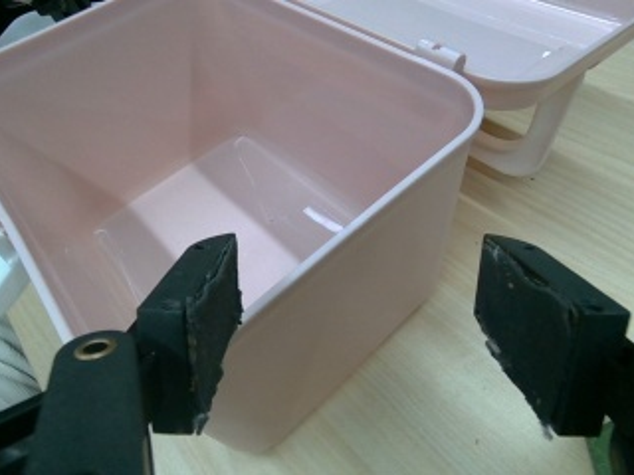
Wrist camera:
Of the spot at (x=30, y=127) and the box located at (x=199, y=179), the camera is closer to the spot at (x=30, y=127).
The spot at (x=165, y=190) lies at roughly 32.4 cm from the camera.
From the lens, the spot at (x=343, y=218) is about 28.7 cm away.
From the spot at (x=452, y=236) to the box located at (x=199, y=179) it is 18.8 cm.
